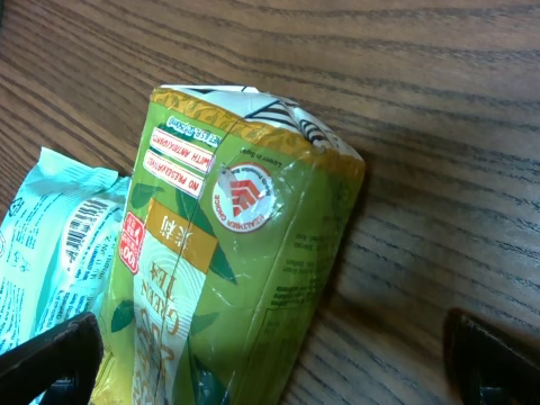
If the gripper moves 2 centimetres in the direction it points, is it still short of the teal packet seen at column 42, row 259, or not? yes
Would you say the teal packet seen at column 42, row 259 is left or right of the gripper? left
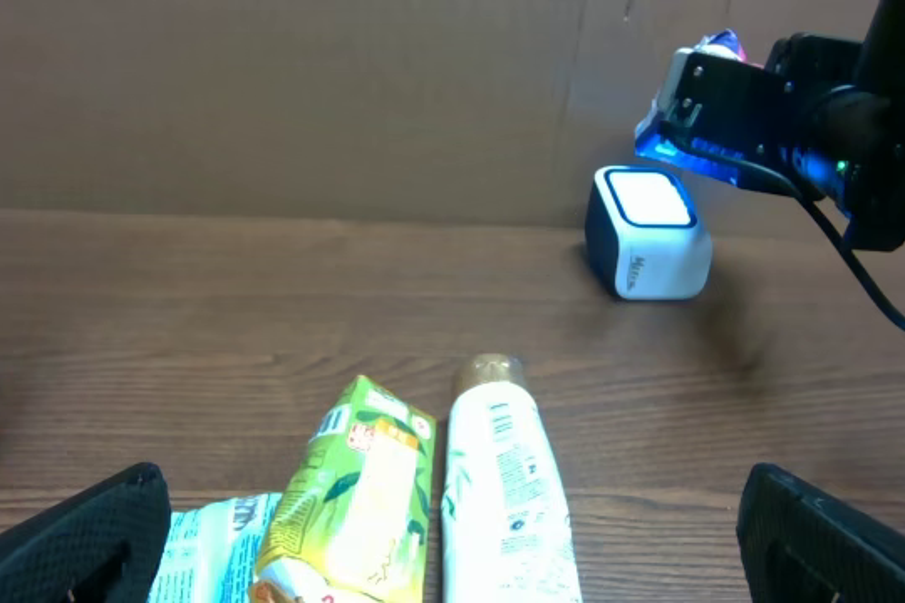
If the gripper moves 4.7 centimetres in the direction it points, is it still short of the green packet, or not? yes
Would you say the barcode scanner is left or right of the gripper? right
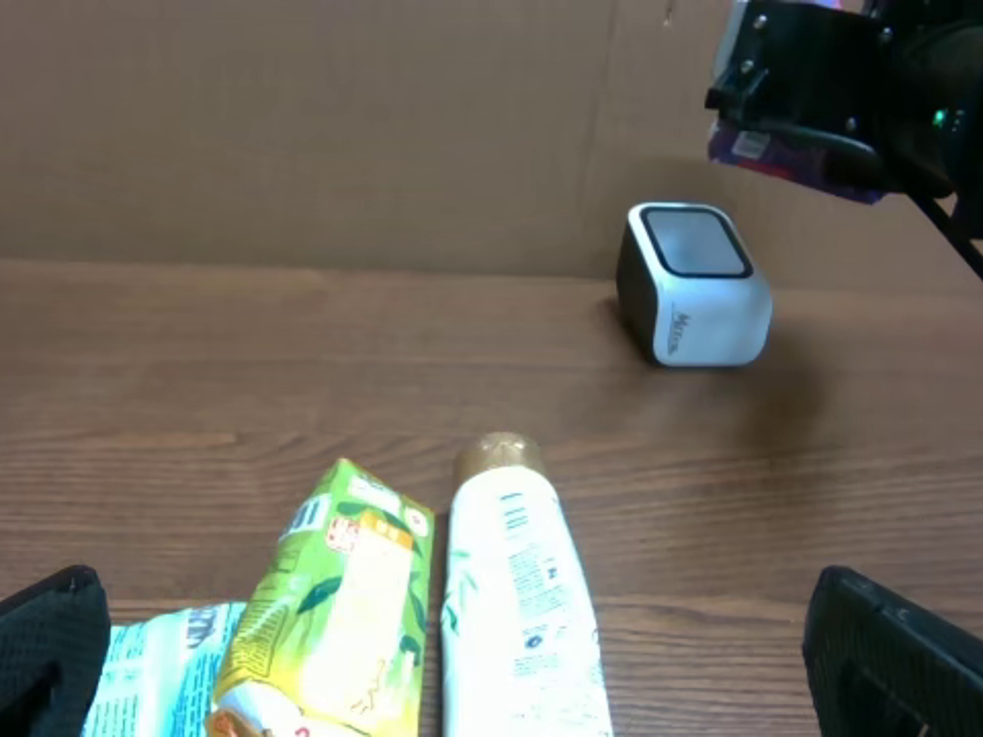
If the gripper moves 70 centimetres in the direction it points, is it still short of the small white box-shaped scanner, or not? no
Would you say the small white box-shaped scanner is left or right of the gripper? right
